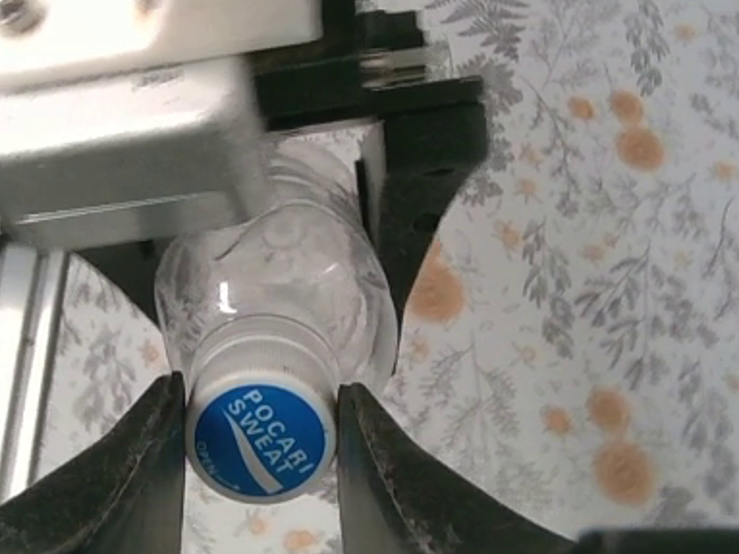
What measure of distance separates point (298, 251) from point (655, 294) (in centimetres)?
46.6

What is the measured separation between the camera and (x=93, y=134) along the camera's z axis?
9.9cm

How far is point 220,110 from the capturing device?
3.89 inches

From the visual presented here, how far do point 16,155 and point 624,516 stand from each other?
19.38 inches

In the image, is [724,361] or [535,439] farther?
[724,361]

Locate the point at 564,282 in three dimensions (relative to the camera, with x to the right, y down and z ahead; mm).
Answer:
(139, 5, 572)

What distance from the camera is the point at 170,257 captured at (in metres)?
0.183

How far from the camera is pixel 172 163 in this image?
0.104m

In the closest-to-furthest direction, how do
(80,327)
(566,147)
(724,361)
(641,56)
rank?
(80,327) < (724,361) < (566,147) < (641,56)

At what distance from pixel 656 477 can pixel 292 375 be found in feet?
1.485

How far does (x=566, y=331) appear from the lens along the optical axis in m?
0.556

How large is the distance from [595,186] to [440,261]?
145mm

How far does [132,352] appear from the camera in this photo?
48.8cm

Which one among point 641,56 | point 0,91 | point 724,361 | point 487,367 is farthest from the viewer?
point 641,56

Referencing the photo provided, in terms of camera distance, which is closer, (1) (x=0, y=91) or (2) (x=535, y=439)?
(1) (x=0, y=91)

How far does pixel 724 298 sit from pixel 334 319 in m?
0.497

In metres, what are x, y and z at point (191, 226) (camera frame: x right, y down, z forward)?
(-0.028, -0.008, 0.118)

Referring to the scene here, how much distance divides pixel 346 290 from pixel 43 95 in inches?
3.52

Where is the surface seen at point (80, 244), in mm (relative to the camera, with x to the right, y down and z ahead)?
(-47, -5, 117)

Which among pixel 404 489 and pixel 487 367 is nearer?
pixel 404 489

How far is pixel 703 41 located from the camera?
69.8cm

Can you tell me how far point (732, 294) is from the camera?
1.950ft

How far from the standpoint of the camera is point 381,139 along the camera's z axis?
162 millimetres
